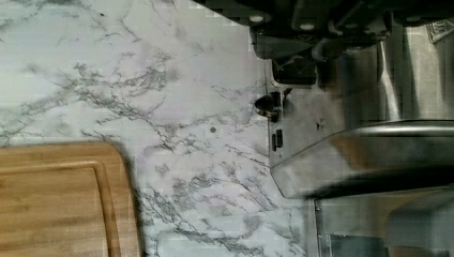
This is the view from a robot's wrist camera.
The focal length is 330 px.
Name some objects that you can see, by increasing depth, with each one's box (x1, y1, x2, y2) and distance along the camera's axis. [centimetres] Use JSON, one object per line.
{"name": "stainless steel sink", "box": [308, 188, 454, 257], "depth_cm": 11.9}
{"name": "wooden cutting board", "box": [0, 142, 139, 257], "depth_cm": 28.9}

